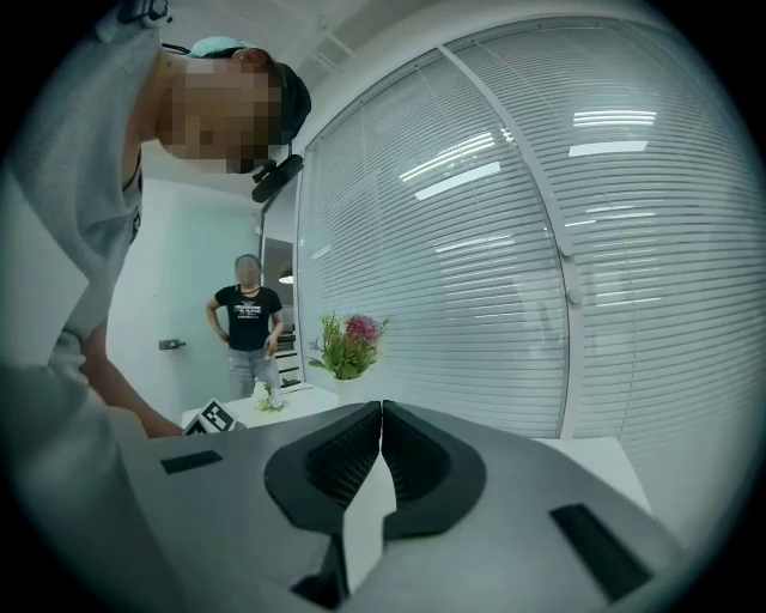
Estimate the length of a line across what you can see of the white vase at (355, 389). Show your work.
Physical span ≈ 6.0 cm
Endpoints: (336, 393), (366, 388)
Span in pixels = √((366 - 336)² + (393 - 388)²) = 30 px
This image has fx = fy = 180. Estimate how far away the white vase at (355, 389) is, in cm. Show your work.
Depth = focal length · physical span / span in pixels = 180 · 6.0 / 30 = 36.0 cm
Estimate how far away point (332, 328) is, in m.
0.354
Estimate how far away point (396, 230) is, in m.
0.596
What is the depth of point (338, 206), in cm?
79.0
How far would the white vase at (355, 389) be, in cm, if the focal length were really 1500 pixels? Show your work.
Depth = focal length · physical span / span in pixels = 1500 · 6.0 / 30 = 300.0 cm
